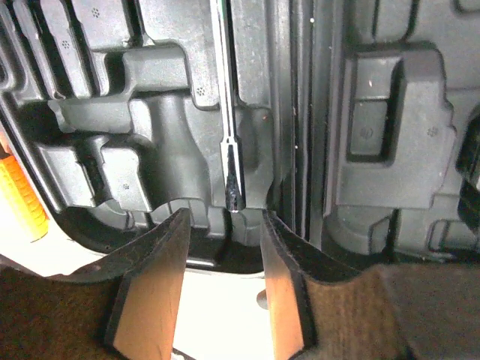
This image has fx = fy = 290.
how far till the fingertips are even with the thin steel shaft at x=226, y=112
0.014 metres
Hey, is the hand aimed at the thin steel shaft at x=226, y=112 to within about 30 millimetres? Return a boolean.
False
